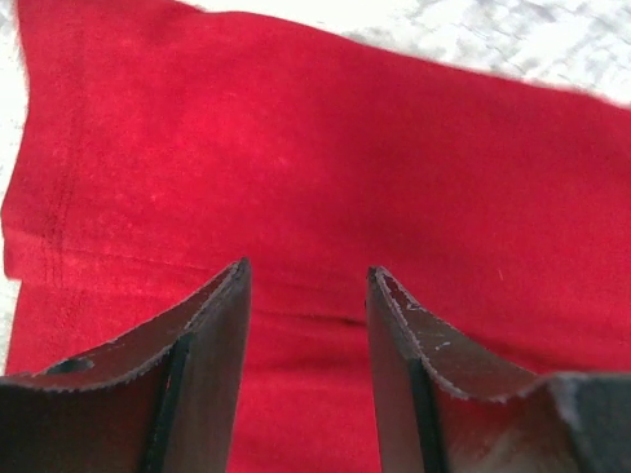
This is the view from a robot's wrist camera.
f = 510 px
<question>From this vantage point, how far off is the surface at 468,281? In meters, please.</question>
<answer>Approximately 0.247 meters.</answer>
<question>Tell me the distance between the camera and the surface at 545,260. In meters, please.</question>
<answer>Approximately 0.245 meters.</answer>
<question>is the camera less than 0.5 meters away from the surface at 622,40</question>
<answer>Yes.</answer>
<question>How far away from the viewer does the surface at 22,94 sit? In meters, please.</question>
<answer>Approximately 0.213 meters.</answer>
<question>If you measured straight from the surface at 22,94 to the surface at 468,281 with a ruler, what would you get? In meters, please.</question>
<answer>Approximately 0.218 meters.</answer>
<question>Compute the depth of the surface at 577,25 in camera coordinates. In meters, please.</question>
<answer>Approximately 0.209 meters.</answer>
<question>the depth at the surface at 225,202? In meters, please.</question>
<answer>Approximately 0.226 meters.</answer>
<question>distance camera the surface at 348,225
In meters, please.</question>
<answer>Approximately 0.234 meters.</answer>
